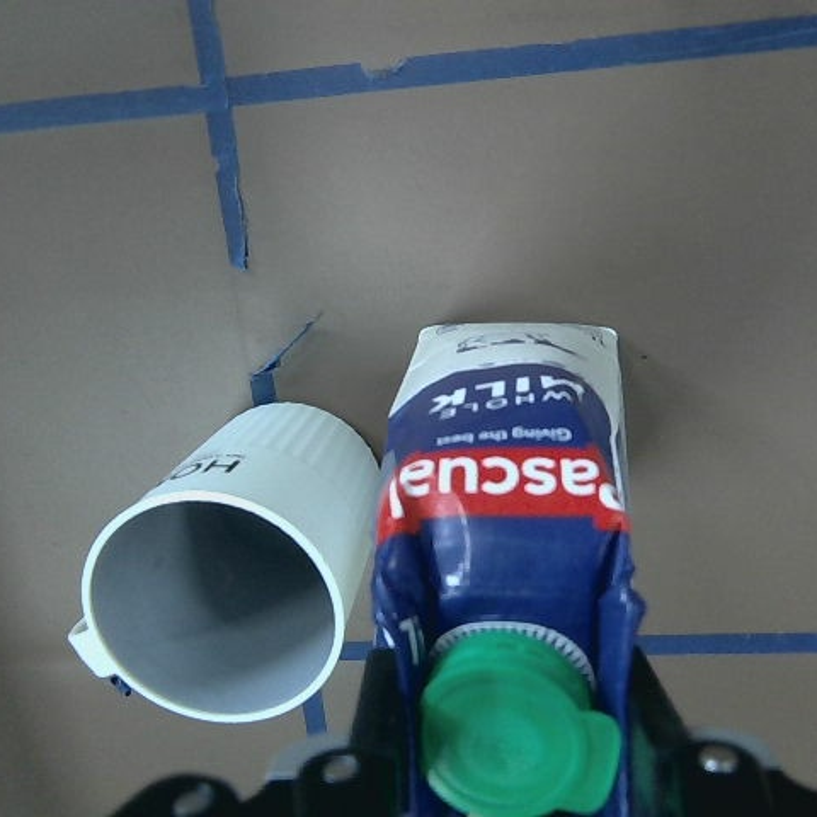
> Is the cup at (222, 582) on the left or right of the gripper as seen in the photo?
Left, no doubt.
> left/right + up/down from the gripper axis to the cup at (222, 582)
Move 10.1 centimeters to the left and 2.9 centimeters down.
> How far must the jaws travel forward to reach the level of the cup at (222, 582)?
Roughly 15.2 centimeters ahead of the tips.
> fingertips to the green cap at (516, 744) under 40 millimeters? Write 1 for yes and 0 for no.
1
